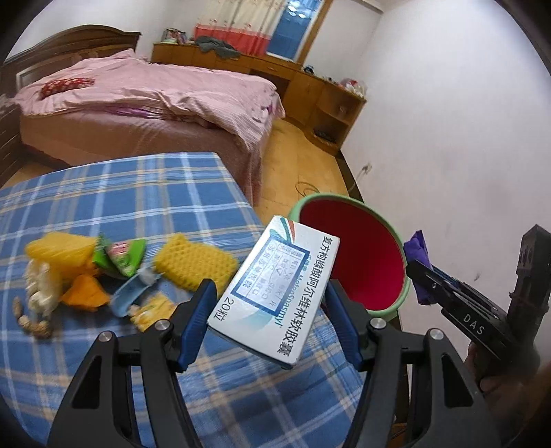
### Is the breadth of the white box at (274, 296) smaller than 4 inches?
yes

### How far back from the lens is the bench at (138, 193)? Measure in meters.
0.265

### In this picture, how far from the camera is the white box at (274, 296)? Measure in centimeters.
10.4

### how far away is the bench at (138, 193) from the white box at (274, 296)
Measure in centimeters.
27.0

